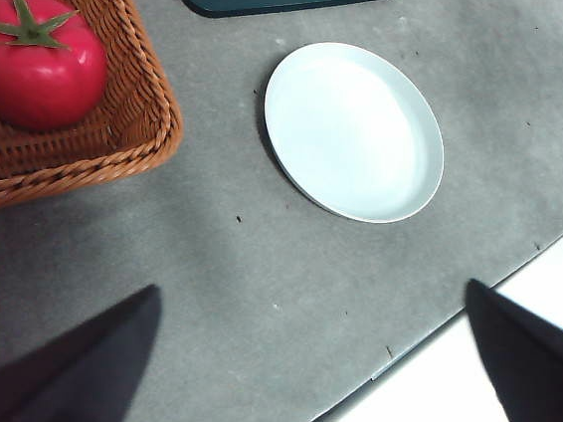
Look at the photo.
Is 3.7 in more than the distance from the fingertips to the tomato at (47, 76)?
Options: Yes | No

No

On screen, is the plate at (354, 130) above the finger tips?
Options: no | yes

yes

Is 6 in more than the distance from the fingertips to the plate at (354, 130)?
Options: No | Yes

No

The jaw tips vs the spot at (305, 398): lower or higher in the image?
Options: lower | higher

higher

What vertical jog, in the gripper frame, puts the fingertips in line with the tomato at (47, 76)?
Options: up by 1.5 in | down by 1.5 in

up by 1.5 in

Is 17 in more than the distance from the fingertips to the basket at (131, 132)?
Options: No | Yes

Yes

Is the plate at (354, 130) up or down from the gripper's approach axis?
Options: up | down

down

